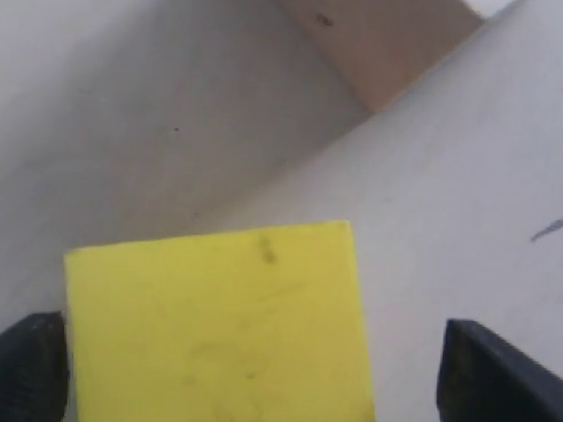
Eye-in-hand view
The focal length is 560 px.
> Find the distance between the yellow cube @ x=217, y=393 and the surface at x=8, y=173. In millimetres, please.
103
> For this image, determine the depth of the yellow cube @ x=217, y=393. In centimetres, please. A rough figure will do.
12
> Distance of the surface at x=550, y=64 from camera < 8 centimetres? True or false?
false
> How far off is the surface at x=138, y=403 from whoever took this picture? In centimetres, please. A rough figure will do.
11
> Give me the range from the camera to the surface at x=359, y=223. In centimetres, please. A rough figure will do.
18
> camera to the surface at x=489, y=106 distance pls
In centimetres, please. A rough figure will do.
19
